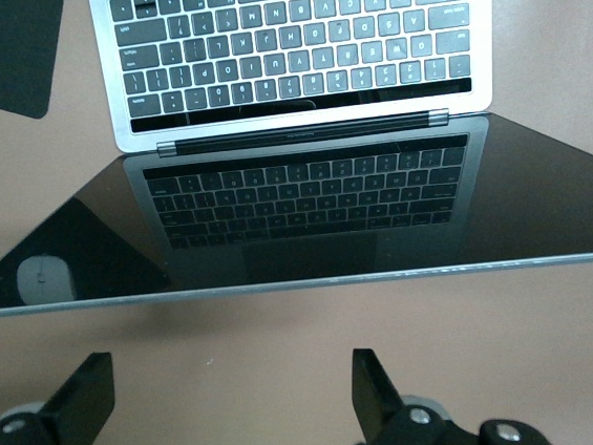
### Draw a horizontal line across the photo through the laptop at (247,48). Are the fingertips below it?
Yes.

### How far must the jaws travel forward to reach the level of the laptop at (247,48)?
The laptop at (247,48): 166 mm.

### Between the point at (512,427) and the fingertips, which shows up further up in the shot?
The fingertips are further up in the shot.

